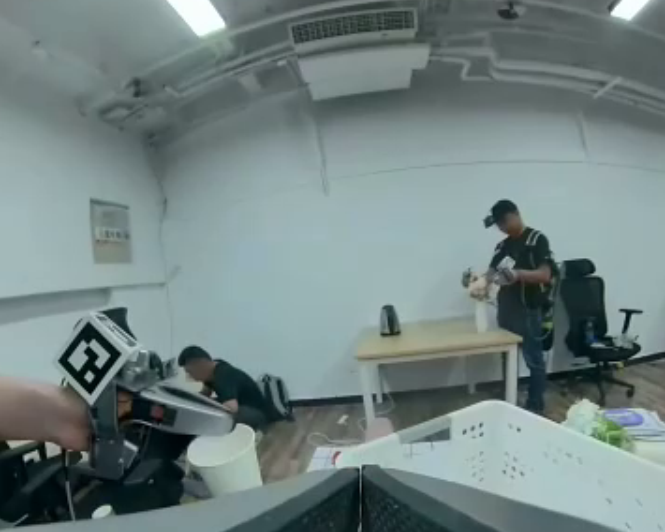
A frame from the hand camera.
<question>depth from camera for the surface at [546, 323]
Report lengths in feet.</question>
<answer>5.4 feet.</answer>
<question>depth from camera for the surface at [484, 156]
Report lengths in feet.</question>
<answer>7.9 feet.</answer>
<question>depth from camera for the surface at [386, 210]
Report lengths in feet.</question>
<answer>8.4 feet.</answer>
